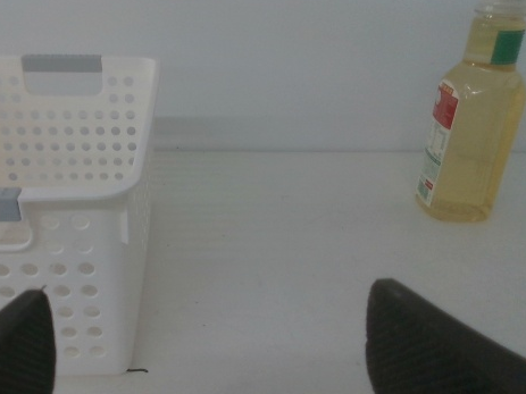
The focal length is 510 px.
**Which object has less sideways clearance from the picture's right border, the yellow bottle seen at [473, 122] or the dustbin seen at [2, 201]?**
the yellow bottle

**Would the dustbin seen at [2, 201] lead if the yellow bottle seen at [473, 122] and the dustbin seen at [2, 201] got reeled in toward the camera together?**
yes

**Would at least one of these be false in the camera view: 'the dustbin seen at [2, 201] is left of the gripper', 'the gripper is right of the dustbin seen at [2, 201]'?**
no

**To tap the yellow bottle seen at [473, 122] on the edge nearest to the gripper, which edge should the gripper aim for, left or right as seen by the camera?**
left

**Would the yellow bottle seen at [473, 122] need a longer hook than the dustbin seen at [2, 201] to pull it in to the camera?**
yes

